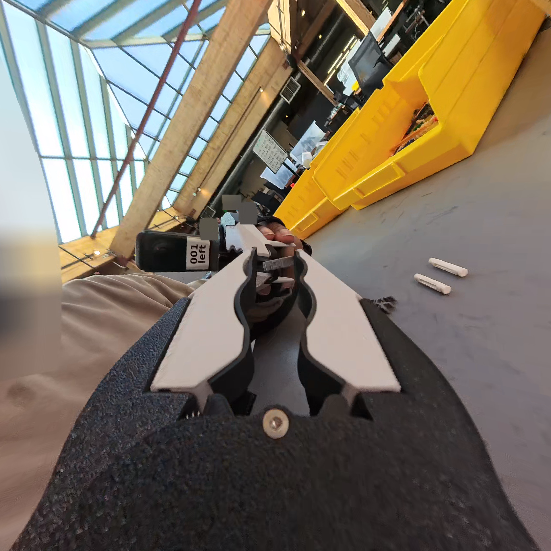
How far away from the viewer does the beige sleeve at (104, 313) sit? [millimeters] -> about 322 mm
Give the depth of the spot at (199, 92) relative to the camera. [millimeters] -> about 4381 mm
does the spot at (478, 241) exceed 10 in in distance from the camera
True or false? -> false
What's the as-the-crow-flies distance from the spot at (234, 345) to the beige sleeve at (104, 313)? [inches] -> about 13.2 in
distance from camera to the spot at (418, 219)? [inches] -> about 9.9 in
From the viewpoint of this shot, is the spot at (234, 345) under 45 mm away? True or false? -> false
